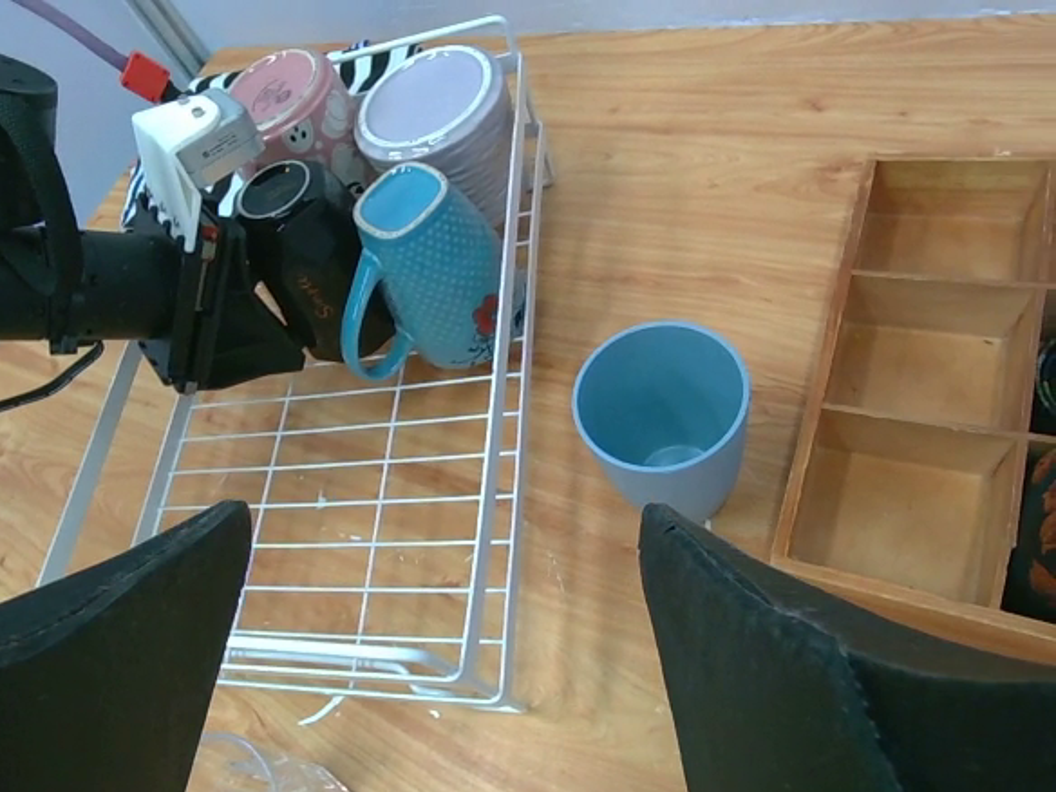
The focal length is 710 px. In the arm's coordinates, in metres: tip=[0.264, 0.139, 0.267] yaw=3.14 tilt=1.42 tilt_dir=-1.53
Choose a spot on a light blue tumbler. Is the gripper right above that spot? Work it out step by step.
Light blue tumbler: at (664, 389)
Spot straight below the gripper: (622, 716)
Gap right in the image ≈ 0.048 m
Gap up in the image ≈ 0.150 m
Image right, in the arm's axes = (cos(yaw), sin(yaw)) = (cos(3.14), sin(3.14)) = (-1.000, 0.002)
Image up, in the arm's axes = (-sin(yaw), cos(yaw)) = (-0.002, -1.000)
Move = gap right × image right + gap up × image up = 0.048 × (-1.000, 0.002) + 0.150 × (-0.002, -1.000) = (-0.048, -0.150) m
New position = tip + move = (0.264, 0.139) + (-0.048, -0.150) = (0.216, -0.011) m
Distance to move = √((-0.048)² + (-0.150)²) = 0.157 m
Lined up (within 0.02 m)? 0.157 ≥ 0.02, so no
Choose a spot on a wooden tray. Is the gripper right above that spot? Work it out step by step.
Wooden tray: at (901, 505)
Spot straight below the gripper: (622, 716)
Gap right in the image ≈ 0.153 m
Gap up in the image ≈ 0.090 m
Image right, in the arm's axes = (cos(yaw), sin(yaw)) = (cos(3.14), sin(3.14)) = (-1.000, 0.002)
Image up, in the arm's axes = (-sin(yaw), cos(yaw)) = (-0.002, -1.000)
Move = gap right × image right + gap up × image up = 0.153 × (-1.000, 0.002) + 0.090 × (-0.002, -1.000) = (-0.153, -0.090) m
New position = tip + move = (0.264, 0.139) + (-0.153, -0.090) = (0.111, 0.049) m
Distance to move = √((-0.153)² + (-0.090)²) = 0.178 m
Lined up (within 0.02 m)? 0.178 ≥ 0.02, so no
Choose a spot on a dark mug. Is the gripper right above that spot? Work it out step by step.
Dark mug: at (293, 207)
Spot straight below the gripper: (622, 716)
Gap right in the image ≈ -0.128 m
Gap up in the image ≈ 0.246 m
Image right, in the arm's axes = (cos(yaw), sin(yaw)) = (cos(3.14), sin(3.14)) = (-1.000, 0.002)
Image up, in the arm's axes = (-sin(yaw), cos(yaw)) = (-0.002, -1.000)
Move = gap right × image right + gap up × image up = -0.128 × (-1.000, 0.002) + 0.246 × (-0.002, -1.000) = (0.128, -0.246) m
New position = tip + move = (0.264, 0.139) + (0.128, -0.246) = (0.392, -0.107) m
Distance to move = √(0.128² + (-0.246)²) = 0.277 m
Lined up (within 0.02 m)? 0.277 ≥ 0.02, so no
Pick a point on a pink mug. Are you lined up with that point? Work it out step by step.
Pink mug: at (293, 94)
Spot straight below the gripper: (622, 716)
Gap right in the image ≈ -0.140 m
Gap up in the image ≈ 0.347 m
Image right, in the arm's axes = (cos(yaw), sin(yaw)) = (cos(3.14), sin(3.14)) = (-1.000, 0.002)
Image up, in the arm's axes = (-sin(yaw), cos(yaw)) = (-0.002, -1.000)
Move = gap right × image right + gap up × image up = -0.140 × (-1.000, 0.002) + 0.347 × (-0.002, -1.000) = (0.139, -0.347) m
New position = tip + move = (0.264, 0.139) + (0.139, -0.347) = (0.403, -0.208) m
Distance to move = √(0.139² + (-0.347)²) = 0.374 m
Lined up (within 0.02 m)? 0.374 ≥ 0.02, so no
